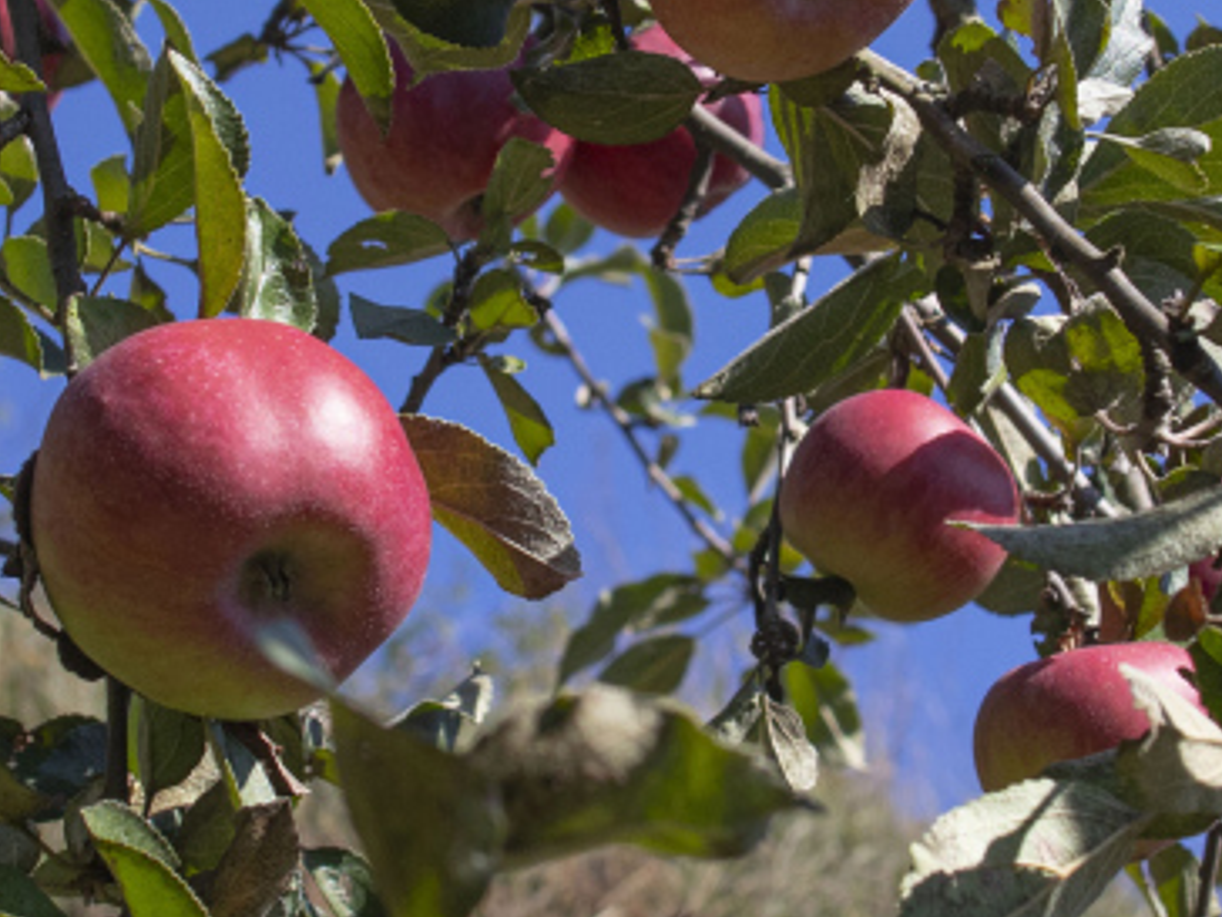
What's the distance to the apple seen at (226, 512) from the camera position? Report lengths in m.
Looks like 0.475 m.
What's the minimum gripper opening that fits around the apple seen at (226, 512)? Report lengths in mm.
I'd estimate 76 mm.
